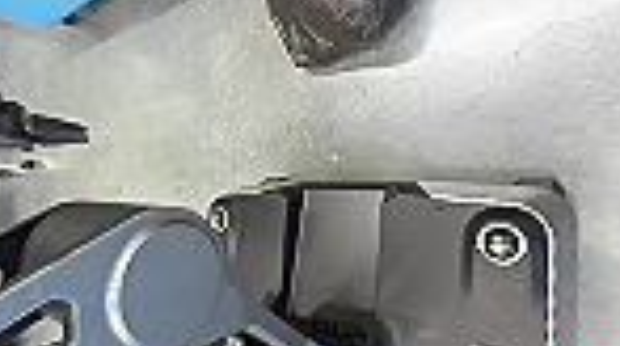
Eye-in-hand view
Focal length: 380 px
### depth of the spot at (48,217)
32.4 centimeters.

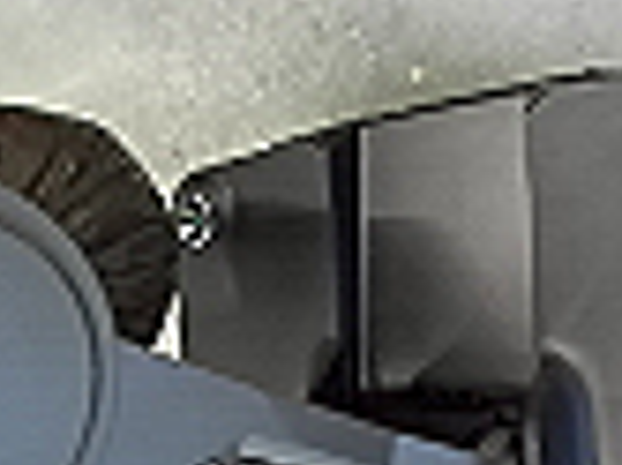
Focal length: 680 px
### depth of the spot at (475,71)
76.8 centimeters.

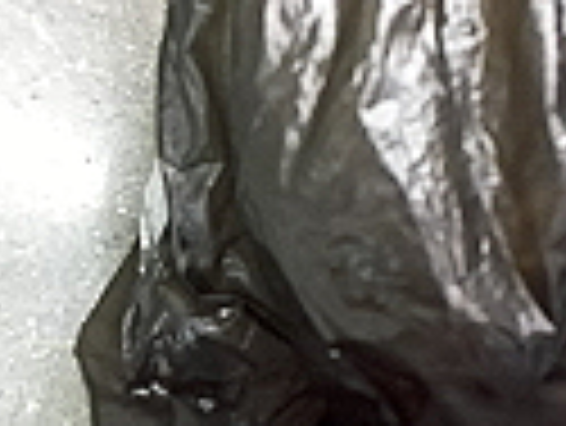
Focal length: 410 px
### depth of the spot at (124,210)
27.8 centimeters.

